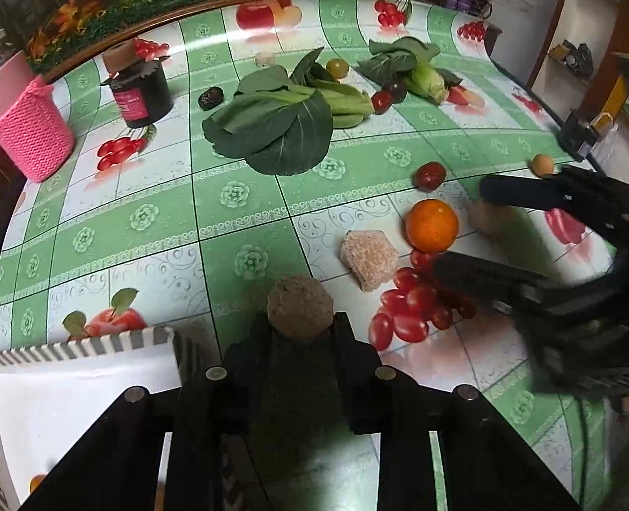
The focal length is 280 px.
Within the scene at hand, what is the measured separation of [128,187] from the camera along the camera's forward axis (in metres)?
0.18

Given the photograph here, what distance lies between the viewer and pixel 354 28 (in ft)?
1.01

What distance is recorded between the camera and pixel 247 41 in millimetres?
283

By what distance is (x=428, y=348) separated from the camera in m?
0.14

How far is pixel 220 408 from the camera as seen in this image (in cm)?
6.7

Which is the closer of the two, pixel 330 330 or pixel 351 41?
pixel 330 330

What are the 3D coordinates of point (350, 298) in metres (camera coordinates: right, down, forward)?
(0.020, 0.023, 0.148)

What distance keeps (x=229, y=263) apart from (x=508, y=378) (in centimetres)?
18.5

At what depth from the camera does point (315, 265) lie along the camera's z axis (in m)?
0.15

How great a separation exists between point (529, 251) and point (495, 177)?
77 mm

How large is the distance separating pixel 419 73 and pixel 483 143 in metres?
0.10

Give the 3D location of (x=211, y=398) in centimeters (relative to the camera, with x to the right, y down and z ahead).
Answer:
(-2.8, 4.0, 6.6)

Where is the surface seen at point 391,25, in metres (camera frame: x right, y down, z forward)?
(0.129, -0.362, 0.313)

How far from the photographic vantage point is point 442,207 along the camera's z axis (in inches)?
5.76

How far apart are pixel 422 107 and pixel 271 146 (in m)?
0.17

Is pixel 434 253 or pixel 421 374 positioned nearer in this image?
pixel 421 374

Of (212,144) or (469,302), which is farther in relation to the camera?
(212,144)

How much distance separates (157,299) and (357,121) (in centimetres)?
19.9

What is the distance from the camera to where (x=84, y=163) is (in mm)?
195

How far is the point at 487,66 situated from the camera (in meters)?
0.35

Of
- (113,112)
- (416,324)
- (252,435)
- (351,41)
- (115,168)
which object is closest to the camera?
(252,435)

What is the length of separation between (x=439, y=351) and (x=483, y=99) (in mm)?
341

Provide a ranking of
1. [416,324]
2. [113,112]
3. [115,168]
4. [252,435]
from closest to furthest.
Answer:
1. [252,435]
2. [416,324]
3. [115,168]
4. [113,112]
